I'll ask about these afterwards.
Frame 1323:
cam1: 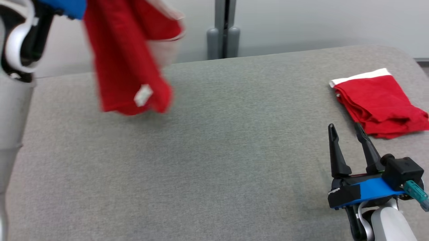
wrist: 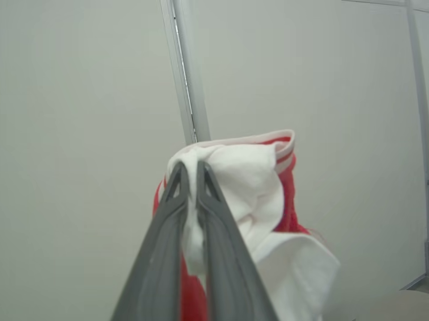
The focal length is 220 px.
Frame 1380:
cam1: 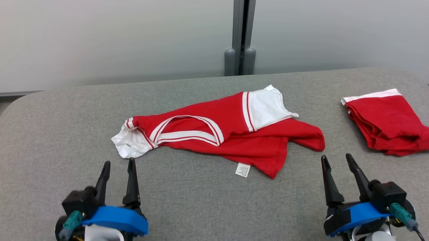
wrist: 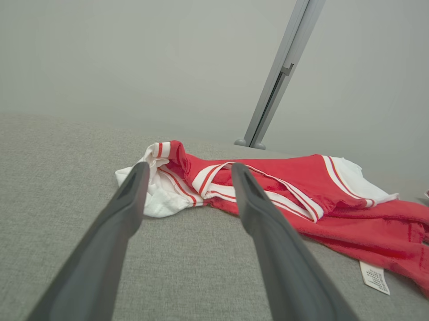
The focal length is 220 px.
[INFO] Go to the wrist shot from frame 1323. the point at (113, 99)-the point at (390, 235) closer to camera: The point at (113, 99)
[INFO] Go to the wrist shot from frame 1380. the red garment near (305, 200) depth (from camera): 29 centimetres
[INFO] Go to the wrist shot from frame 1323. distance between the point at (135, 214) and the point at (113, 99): 28 centimetres
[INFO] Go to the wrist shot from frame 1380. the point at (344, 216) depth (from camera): 29 centimetres
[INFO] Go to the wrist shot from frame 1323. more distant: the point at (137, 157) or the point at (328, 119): The point at (328, 119)
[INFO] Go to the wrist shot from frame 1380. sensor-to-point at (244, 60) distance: 61 centimetres
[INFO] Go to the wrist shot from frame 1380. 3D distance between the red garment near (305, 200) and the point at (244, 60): 46 centimetres
